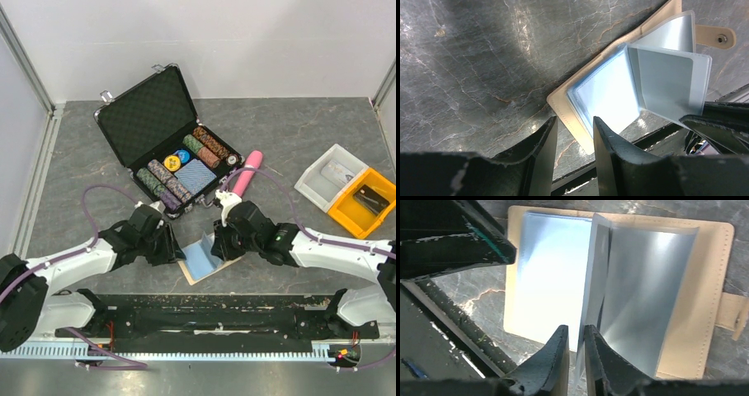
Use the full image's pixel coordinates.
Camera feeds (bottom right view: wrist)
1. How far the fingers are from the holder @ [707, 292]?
8.7 centimetres
